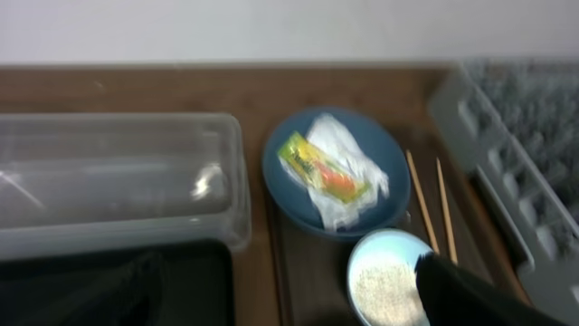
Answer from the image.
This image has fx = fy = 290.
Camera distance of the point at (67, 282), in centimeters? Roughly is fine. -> 32 cm
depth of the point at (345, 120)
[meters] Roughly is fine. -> 0.46 m
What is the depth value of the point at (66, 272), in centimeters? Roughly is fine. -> 32 cm
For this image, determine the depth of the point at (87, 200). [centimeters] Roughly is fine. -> 37 cm
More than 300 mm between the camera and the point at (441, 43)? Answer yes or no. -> Yes
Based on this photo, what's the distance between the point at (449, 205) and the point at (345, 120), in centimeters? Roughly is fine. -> 20 cm
